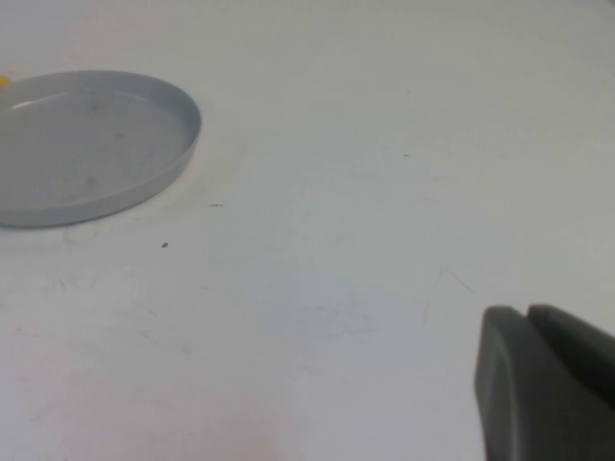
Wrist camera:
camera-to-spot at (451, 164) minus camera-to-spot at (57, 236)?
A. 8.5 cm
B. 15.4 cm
A

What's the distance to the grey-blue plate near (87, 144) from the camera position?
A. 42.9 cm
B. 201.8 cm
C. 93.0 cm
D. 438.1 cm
A

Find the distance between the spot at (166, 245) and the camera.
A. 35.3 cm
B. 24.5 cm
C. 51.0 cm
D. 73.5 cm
A

